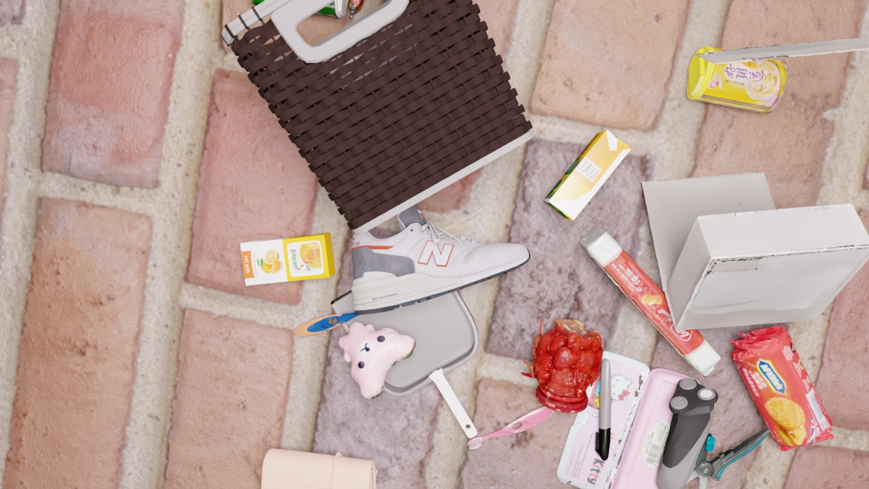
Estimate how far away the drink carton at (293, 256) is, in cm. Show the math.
Opposite edges: (242, 265), (333, 255)
Physical size ≈ 12.6 cm
Size in the image = √((333 - 242)² + (265 - 255)²) = 92 px
Focal length ≈ 620 px
Depth = focal length × physical size / size in the image = 620 × 12.6 / 92 = 84.9 cm
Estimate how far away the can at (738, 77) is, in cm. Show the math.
Opposite edges: (688, 70), (784, 88)
Physical size ≈ 12.4 cm
Size in the image = √((784 - 688)² + (88 - 70)²) = 98 px
Depth = focal length × physical size / size in the image = 620 × 12.4 / 98 = 78.4 cm
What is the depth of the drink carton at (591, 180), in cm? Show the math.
Opposite edges: (617, 138), (558, 212)
Physical size ≈ 12.5 cm
Size in the image = √((617 - 558)² + (212 - 138)²) = 95 px
Depth = focal length × physical size / size in the image = 620 × 12.5 / 95 = 81.6 cm
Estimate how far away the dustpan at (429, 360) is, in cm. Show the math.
Opposite edges: (343, 327), (476, 327)
Physical size ≈ 18.5 cm
Size in the image = 476 - 343 = 133 px
Depth = focal length × physical size / size in the image = 620 × 18.5 / 133 = 86.2 cm
